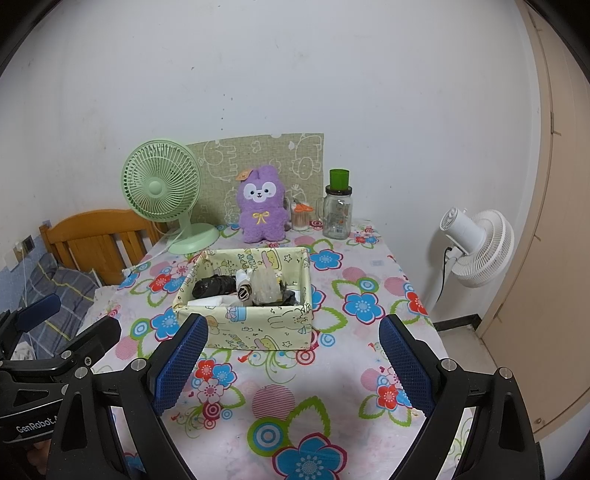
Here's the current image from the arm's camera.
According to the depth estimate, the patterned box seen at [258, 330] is 29 centimetres from the camera.
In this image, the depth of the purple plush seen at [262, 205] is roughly 61 centimetres.
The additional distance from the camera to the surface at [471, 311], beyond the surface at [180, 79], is 52 centimetres.
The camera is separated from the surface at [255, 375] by 29 centimetres.
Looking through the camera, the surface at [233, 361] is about 31 centimetres away.
